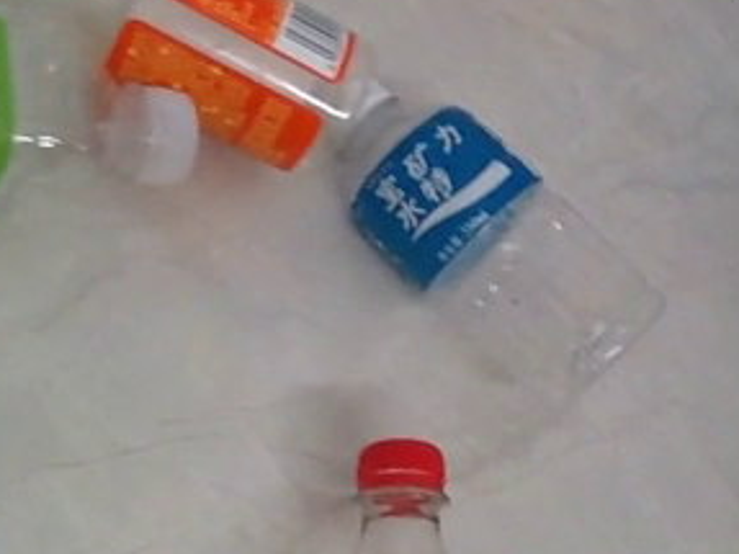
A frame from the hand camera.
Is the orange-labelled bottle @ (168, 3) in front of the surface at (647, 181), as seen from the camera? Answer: Yes
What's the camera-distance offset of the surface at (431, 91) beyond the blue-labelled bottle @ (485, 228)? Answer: About 102 mm.
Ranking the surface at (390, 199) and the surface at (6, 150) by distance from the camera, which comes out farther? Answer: The surface at (390, 199), I'd say.
